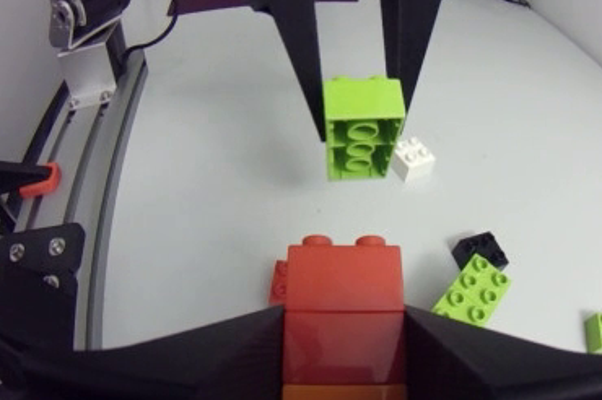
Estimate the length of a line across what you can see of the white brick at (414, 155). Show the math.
True span: about 3.9 cm
Opposite edges: (396, 174), (426, 144)
Span in pixels = sqrt((426 - 396)^2 + (174 - 144)^2) = 42 px
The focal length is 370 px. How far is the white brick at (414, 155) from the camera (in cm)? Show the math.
Distance = focal length * true span / span in pixels = 370 * 3.9 / 42 = 34.4 cm
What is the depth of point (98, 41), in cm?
26.9
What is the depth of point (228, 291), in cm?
24.3
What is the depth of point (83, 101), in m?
0.289
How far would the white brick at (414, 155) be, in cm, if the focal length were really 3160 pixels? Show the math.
Distance = focal length * true span / span in pixels = 3160 * 3.9 / 42 = 293.4 cm
